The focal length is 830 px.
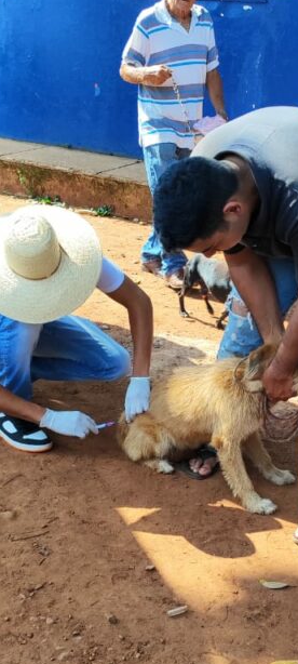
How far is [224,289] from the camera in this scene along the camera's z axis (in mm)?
5577

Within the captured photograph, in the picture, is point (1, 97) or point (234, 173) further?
point (1, 97)

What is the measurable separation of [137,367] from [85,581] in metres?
1.35

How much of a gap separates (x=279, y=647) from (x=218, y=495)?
1077 millimetres

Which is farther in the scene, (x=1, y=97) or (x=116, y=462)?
(x=1, y=97)

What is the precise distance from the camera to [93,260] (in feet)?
12.2

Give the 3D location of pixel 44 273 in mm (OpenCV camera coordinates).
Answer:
(-440, -245, 3579)

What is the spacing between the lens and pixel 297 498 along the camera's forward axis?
3.86 m

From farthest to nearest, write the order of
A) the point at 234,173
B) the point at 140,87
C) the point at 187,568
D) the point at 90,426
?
the point at 140,87
the point at 90,426
the point at 187,568
the point at 234,173

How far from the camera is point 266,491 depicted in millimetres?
3920

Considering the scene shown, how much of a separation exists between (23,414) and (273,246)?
1602 mm

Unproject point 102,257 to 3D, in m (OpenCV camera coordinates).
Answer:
(-0.21, -0.33, 3.83)

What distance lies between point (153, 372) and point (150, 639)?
2.29m

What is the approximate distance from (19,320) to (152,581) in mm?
1257

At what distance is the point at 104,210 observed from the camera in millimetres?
8788

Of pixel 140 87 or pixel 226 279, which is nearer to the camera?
pixel 226 279

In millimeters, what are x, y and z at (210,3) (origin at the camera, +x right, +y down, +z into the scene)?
(632, -3333, 8883)

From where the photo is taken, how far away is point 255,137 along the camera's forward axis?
2.82m

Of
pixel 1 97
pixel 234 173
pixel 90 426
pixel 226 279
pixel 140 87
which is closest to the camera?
pixel 234 173

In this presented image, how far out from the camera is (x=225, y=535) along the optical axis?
3.53 m

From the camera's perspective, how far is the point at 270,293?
3467 mm

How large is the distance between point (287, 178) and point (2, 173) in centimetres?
743

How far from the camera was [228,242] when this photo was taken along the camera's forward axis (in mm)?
2721
